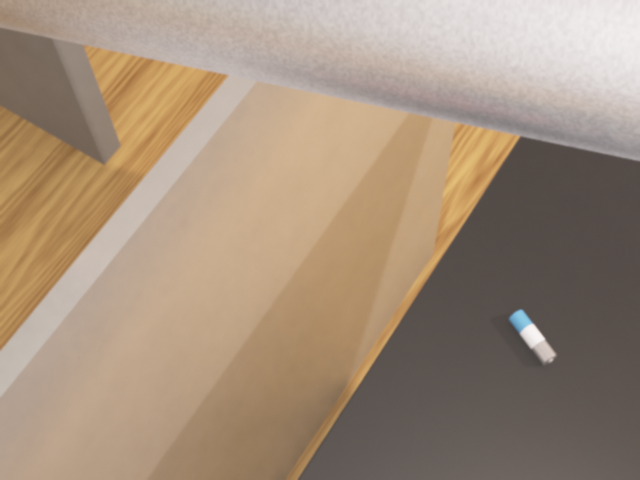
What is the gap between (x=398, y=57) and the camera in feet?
0.896

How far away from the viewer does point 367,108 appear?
973mm

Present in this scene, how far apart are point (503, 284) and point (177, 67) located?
1166 millimetres

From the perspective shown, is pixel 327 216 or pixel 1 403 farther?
pixel 327 216

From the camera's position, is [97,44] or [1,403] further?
[1,403]

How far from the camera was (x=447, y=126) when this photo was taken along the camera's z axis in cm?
132.2

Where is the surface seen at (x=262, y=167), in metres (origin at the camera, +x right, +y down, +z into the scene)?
(-0.047, -0.059, 0.803)

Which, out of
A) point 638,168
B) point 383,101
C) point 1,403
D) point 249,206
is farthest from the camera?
point 638,168

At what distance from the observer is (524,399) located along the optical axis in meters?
0.846

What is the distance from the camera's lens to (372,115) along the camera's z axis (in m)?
0.999

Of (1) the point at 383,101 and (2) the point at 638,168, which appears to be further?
(2) the point at 638,168

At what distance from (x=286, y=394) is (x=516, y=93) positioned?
1030 mm

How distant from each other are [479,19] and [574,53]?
0.026 m

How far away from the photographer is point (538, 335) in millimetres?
858

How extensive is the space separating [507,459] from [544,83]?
2.011ft

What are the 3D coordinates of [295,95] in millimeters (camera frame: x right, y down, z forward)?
(-19, -115, 789)

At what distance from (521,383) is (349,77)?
61.4 centimetres

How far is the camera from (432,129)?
1.256m

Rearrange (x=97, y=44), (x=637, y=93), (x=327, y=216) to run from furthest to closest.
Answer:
(x=327, y=216), (x=97, y=44), (x=637, y=93)

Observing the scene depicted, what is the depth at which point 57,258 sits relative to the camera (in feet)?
5.663

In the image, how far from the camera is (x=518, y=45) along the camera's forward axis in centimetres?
25.7

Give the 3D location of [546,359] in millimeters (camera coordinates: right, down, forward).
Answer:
(194, 102, 849)
